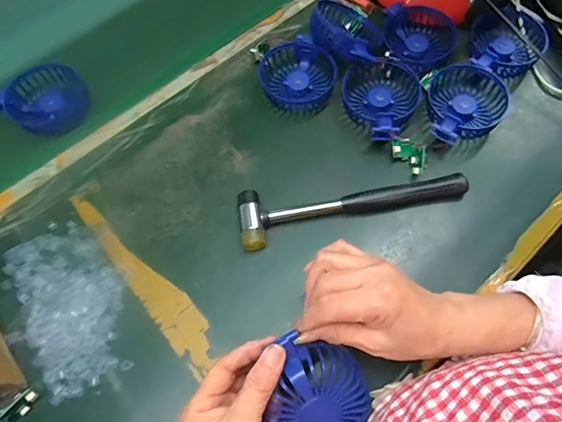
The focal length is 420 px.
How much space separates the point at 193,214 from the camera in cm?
45.9

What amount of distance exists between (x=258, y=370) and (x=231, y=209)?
0.19 m

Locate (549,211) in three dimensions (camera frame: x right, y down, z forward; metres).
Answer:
(0.285, 0.001, 0.423)

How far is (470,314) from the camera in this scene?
1.034 ft

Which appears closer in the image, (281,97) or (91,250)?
(91,250)

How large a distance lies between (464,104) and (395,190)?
5.57 inches

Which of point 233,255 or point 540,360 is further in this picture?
point 233,255

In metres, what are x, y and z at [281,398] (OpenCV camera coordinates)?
(0.001, 0.140, 0.317)

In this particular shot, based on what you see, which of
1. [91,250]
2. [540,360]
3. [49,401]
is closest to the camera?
[540,360]

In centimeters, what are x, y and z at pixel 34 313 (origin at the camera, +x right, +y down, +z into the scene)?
(-23.2, 9.7, 41.8)

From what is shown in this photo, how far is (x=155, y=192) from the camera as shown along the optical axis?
1.560 ft

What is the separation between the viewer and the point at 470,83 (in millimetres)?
488

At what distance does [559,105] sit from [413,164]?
200 millimetres

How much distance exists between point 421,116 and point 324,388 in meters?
0.33

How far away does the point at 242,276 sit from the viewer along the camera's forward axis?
1.401 feet

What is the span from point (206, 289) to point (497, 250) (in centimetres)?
29.8

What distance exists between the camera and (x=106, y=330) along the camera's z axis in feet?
1.36

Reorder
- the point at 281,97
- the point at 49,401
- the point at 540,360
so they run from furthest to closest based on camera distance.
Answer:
the point at 281,97
the point at 49,401
the point at 540,360

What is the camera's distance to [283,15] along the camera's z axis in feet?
1.85

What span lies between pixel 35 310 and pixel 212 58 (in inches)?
13.75

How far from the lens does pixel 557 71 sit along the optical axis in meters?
0.48

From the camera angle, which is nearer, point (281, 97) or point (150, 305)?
point (150, 305)

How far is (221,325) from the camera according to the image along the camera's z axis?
412 mm
